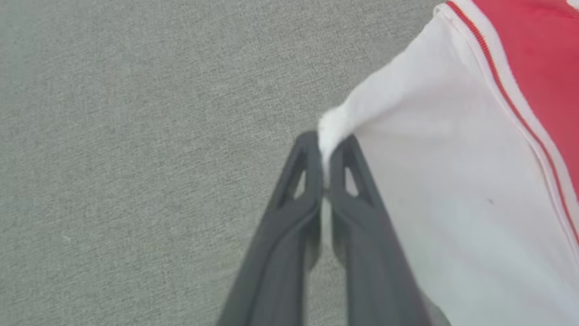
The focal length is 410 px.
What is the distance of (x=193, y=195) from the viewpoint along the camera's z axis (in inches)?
9.82

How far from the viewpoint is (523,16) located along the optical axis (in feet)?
0.675

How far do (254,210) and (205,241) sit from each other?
31mm

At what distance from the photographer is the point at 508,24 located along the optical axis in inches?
8.06

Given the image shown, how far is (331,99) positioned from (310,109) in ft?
0.046

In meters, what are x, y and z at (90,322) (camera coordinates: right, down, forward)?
(-0.107, 0.086, 0.248)

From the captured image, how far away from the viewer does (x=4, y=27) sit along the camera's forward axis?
0.356 meters

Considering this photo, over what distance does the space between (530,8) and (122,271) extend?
274mm

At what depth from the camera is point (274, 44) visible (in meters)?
0.266

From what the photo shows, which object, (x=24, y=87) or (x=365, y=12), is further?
(x=24, y=87)

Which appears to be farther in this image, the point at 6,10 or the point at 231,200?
the point at 6,10

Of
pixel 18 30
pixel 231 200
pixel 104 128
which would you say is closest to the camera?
pixel 231 200

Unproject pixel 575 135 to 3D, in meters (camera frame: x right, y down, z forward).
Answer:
(0.144, -0.013, 0.189)

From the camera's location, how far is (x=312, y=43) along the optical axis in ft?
0.846

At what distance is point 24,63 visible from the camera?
1.077 ft

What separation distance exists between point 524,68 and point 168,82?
8.61 inches

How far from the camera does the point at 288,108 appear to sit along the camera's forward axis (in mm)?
248

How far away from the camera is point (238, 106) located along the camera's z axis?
25.8 centimetres

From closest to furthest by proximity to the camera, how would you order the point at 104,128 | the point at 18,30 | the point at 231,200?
the point at 231,200 → the point at 104,128 → the point at 18,30

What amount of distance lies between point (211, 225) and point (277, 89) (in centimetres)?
8.8

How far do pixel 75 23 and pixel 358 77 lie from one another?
23.0cm

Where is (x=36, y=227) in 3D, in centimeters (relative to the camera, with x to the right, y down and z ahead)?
(-15.4, 3.8, 27.6)
